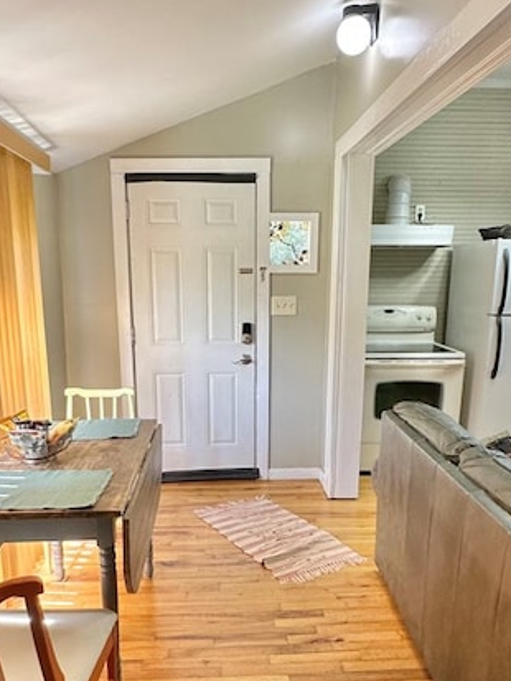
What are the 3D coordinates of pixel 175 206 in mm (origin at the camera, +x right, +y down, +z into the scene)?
(-519, -828, 3847)

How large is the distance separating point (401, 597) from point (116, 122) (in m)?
2.78

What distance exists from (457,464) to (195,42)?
2016 millimetres

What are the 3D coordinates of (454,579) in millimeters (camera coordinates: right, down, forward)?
(627, 765, 1775)

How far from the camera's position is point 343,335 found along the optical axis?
3.63 m

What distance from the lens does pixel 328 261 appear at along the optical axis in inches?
153

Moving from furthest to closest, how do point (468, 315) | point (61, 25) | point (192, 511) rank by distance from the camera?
point (468, 315) > point (192, 511) > point (61, 25)

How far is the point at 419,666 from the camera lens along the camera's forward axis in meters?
2.08

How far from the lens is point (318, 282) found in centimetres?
393

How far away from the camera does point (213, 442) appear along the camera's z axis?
4042 mm

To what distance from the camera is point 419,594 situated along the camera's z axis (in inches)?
82.5

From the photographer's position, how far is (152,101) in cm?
314

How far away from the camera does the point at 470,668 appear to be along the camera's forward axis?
64.2 inches

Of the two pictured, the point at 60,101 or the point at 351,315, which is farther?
the point at 351,315

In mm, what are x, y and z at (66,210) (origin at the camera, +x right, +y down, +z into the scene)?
(-1225, -811, 3846)

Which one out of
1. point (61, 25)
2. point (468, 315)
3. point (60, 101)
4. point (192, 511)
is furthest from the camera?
point (468, 315)

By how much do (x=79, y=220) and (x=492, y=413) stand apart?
9.94ft

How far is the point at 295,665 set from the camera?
2.09 metres

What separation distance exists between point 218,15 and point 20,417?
1786 mm

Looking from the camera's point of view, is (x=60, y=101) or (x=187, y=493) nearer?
(x=60, y=101)

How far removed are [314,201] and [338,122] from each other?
479 millimetres

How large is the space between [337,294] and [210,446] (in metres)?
1.37
